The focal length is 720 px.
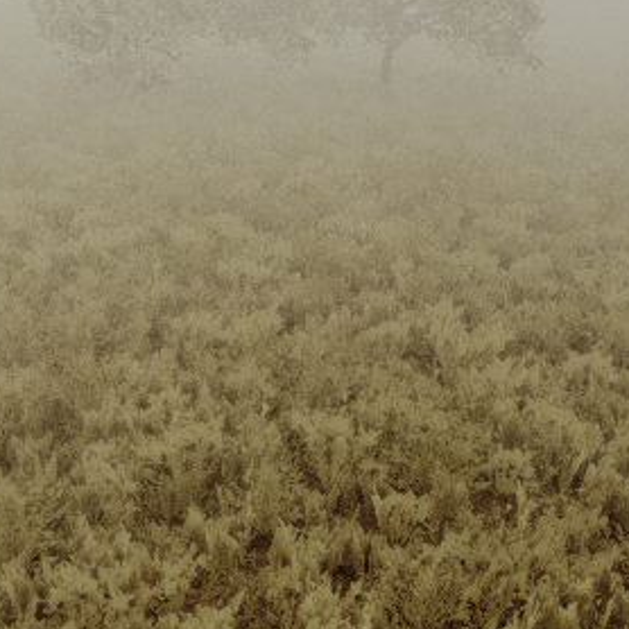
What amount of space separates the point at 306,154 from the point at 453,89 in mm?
9441

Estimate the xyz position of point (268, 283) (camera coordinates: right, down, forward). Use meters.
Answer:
(-0.48, -0.41, 8.36)

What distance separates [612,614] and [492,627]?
0.99 meters

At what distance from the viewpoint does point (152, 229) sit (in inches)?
393

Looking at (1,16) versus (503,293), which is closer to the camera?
(503,293)

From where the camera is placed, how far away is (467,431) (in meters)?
5.69

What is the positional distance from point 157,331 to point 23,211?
2695 millimetres

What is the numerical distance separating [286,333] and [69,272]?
3.21 metres

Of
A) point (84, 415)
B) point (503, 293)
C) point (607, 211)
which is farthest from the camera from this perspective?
point (607, 211)

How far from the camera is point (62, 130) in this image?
524 inches

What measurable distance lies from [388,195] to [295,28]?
34.5 ft

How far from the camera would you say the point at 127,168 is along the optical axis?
41.5ft

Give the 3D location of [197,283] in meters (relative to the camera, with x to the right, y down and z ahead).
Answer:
(-1.26, -0.42, 8.40)

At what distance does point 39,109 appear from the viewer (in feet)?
50.7

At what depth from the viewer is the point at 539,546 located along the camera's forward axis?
4.59 metres

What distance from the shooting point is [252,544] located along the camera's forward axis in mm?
5495

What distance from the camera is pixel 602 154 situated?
15.3m

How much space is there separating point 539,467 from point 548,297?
315 cm

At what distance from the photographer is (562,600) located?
15.8ft

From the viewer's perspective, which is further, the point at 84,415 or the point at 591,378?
the point at 591,378

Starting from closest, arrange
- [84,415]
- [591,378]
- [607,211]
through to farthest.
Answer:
1. [84,415]
2. [591,378]
3. [607,211]

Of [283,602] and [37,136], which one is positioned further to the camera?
[37,136]

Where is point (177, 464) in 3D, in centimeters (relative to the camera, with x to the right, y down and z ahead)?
(-92, 98, 556)
